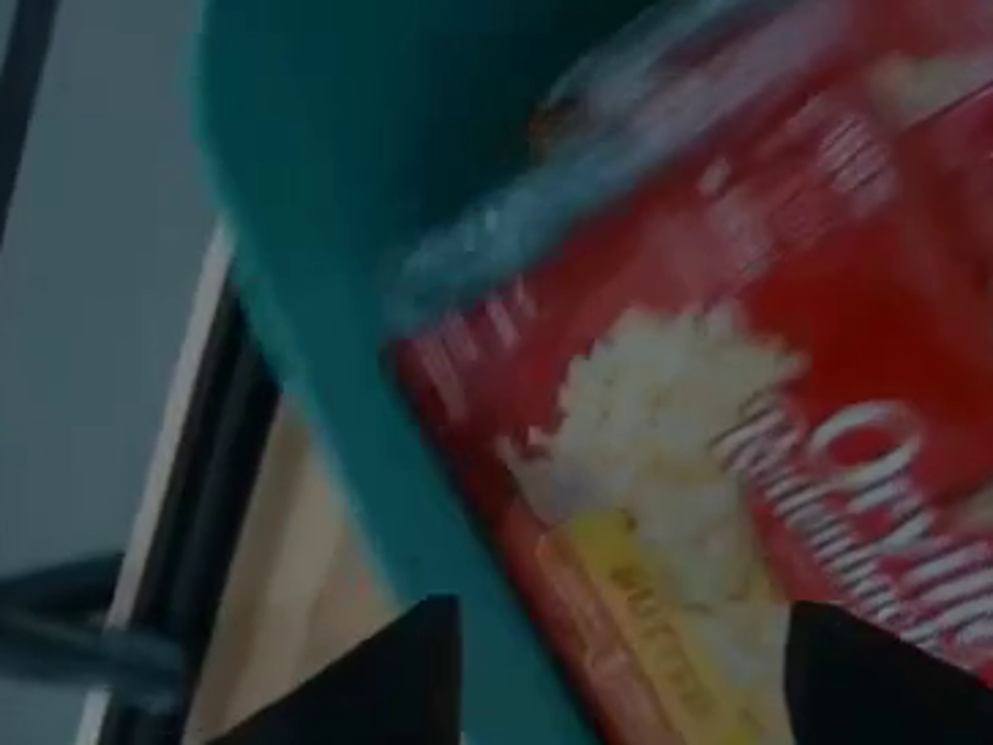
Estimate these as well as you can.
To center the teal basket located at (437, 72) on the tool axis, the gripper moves 1.5 in left and 3.0 in up.
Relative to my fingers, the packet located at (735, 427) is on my right.
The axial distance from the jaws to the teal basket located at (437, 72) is 4.6 in.
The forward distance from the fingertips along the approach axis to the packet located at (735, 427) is 3.0 in.
